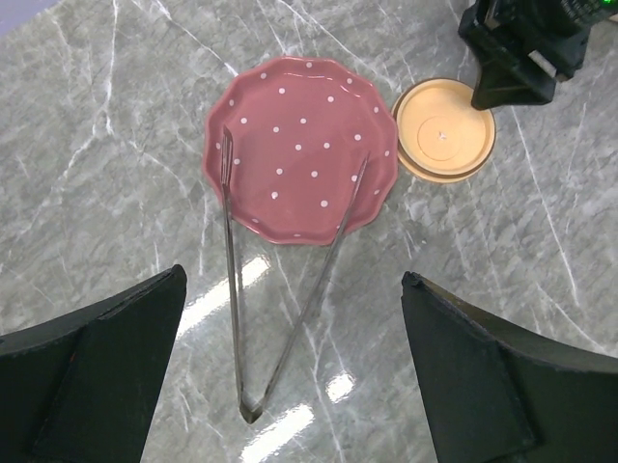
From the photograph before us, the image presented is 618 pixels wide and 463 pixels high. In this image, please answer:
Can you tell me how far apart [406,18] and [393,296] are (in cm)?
31.0

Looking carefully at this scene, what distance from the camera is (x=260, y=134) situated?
1.276 ft

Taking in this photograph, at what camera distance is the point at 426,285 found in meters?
0.13

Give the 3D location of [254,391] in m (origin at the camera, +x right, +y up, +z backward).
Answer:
(-0.052, -0.153, -0.367)

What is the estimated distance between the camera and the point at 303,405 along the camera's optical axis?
1.205 ft

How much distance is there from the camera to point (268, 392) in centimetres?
36.6

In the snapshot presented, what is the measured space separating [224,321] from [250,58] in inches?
11.08

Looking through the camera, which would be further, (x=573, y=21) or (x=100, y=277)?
(x=100, y=277)

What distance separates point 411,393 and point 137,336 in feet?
1.09

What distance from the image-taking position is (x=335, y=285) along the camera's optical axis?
0.38 metres

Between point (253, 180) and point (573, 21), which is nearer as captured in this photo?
point (573, 21)

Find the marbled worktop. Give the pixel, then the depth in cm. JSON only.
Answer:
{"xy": [117, 116], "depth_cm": 39.6}

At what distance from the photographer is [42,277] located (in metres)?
0.37

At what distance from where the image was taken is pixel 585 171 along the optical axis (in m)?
0.41

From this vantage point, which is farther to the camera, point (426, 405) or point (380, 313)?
point (380, 313)

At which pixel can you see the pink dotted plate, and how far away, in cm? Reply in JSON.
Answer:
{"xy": [300, 145], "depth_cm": 38.9}

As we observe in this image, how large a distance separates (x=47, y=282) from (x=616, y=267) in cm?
58.7

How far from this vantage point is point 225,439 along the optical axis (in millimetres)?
361

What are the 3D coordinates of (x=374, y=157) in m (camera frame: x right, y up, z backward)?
(0.068, 0.078, -0.389)
